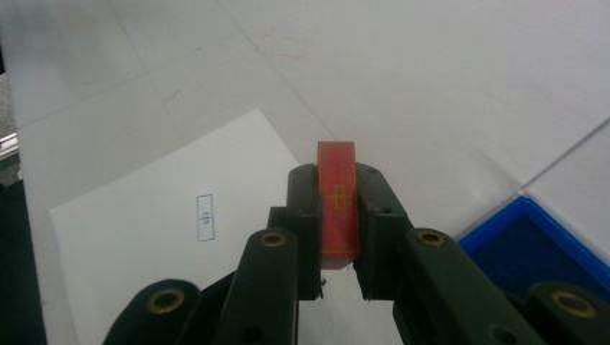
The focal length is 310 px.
The small red block near (338, 206) is at a depth of 9 cm.
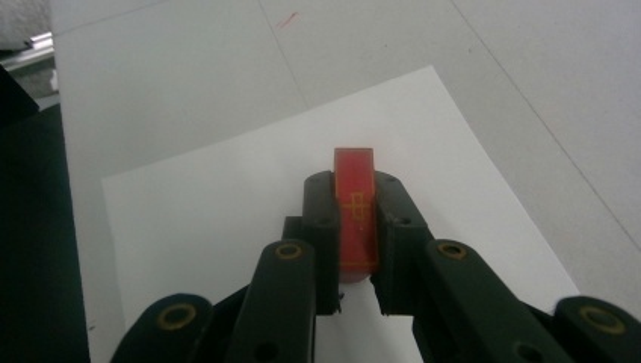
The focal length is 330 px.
The spot at (363, 194) is at a depth of 9 cm.
